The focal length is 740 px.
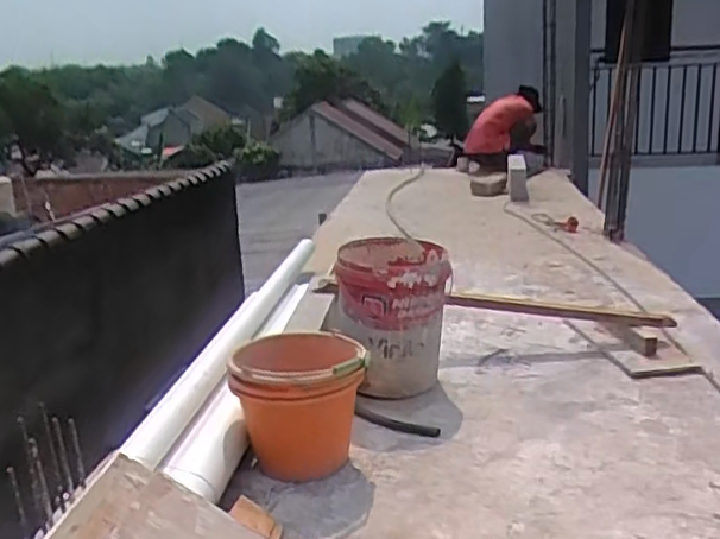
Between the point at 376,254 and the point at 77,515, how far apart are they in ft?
4.06

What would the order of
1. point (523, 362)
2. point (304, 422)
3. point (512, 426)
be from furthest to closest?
point (523, 362) > point (512, 426) > point (304, 422)

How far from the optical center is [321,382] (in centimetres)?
153.6

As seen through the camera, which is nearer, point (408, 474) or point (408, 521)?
point (408, 521)

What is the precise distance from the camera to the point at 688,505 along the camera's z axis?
1.47m

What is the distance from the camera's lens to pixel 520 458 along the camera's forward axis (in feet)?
5.55

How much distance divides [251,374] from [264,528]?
316 millimetres

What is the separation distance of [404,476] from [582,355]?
889mm

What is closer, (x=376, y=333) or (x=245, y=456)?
(x=245, y=456)

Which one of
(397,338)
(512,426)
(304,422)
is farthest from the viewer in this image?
(397,338)

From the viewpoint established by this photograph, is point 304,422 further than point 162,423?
No

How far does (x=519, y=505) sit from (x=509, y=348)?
947mm

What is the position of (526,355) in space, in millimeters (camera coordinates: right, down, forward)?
(527, 272, 2323)

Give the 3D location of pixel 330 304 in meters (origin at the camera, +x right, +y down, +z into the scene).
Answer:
(-0.087, 0.104, 2.191)

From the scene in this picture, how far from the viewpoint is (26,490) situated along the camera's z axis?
1.46 meters

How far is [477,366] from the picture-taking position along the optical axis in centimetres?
228.5

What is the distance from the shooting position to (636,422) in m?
1.83

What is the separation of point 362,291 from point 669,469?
829 mm

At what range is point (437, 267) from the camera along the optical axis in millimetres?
2088

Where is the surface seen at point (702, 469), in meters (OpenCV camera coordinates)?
(0.743, 0.434, 1.597)

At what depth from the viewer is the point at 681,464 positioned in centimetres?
163.1

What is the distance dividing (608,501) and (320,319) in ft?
3.18

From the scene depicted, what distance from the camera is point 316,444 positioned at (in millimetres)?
1684
